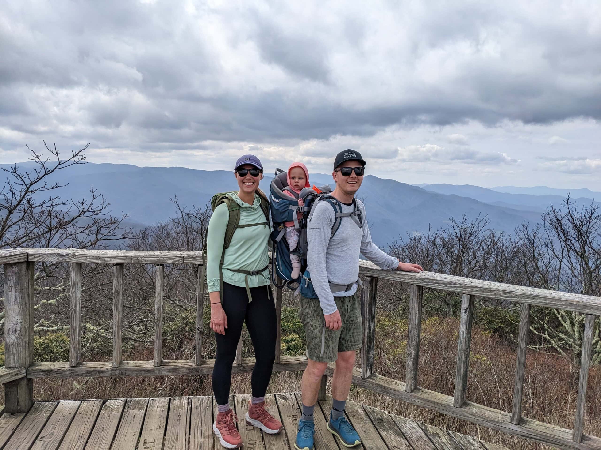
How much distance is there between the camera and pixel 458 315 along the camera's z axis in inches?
500

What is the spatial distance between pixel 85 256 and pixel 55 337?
207 inches

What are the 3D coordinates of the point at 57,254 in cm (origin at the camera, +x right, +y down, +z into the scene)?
(-165, 20, 276)

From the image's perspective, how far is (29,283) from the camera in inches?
109

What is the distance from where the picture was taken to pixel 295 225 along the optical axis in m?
2.36

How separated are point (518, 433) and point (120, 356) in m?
2.68

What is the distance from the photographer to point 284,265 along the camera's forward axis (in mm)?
2434

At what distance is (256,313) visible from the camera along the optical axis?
2455 millimetres

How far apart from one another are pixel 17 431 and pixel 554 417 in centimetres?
436

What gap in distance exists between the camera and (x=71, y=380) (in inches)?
234

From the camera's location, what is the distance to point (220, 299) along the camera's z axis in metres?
2.35

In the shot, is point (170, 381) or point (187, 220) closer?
point (170, 381)

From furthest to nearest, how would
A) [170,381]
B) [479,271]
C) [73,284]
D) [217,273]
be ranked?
[479,271], [170,381], [73,284], [217,273]

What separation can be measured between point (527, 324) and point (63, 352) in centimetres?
704

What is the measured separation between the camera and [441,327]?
297 inches

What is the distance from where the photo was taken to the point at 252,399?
104 inches

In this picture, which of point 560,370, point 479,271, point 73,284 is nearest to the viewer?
point 73,284

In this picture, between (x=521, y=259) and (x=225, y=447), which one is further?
(x=521, y=259)

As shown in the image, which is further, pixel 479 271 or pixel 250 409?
pixel 479 271

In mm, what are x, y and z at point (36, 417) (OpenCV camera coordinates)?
(-1767, 1291, 2711)

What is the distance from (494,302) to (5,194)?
46.0 feet

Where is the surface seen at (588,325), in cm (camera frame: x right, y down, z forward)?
(155, 54, 218)

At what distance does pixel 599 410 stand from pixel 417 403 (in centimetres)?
385
